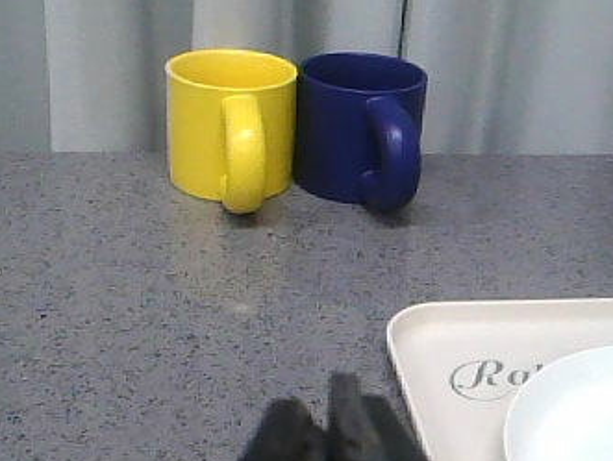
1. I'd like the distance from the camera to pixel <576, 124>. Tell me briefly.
The depth is 715 millimetres.
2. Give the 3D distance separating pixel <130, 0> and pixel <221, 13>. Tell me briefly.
Looks like 64 millimetres.
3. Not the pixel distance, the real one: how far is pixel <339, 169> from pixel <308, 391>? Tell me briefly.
Around 218 millimetres, point to point.
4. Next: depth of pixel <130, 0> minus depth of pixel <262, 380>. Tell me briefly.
That's about 209 millimetres.
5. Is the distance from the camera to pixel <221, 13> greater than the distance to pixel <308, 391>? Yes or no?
Yes
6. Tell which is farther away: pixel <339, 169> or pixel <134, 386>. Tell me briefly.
It would be pixel <339, 169>.
